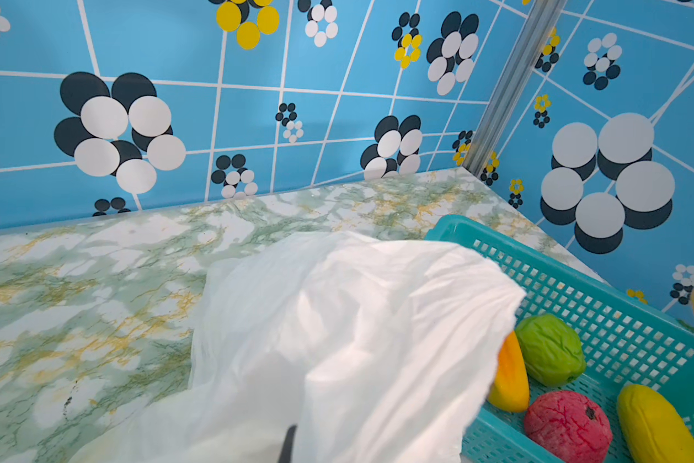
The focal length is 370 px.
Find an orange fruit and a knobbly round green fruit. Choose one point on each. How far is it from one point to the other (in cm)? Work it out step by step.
Orange fruit: pixel (511, 378), depth: about 39.5 cm
Knobbly round green fruit: pixel (550, 349), depth: about 41.4 cm
Difference in the image plane: about 6.0 cm
Depth difference = 41.4 - 39.5 = 1.9 cm
Distance = sqrt(difference in the image plane^2 + depth difference^2) = sqrt(6.0^2 + 1.9^2) = 6.3 cm
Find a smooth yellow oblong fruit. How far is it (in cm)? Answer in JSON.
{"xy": [660, 441], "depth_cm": 36.2}
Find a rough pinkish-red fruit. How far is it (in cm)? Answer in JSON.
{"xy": [569, 438], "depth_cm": 34.1}
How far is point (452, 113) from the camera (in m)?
0.76
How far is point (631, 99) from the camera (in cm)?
60.1
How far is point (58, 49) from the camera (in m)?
0.43
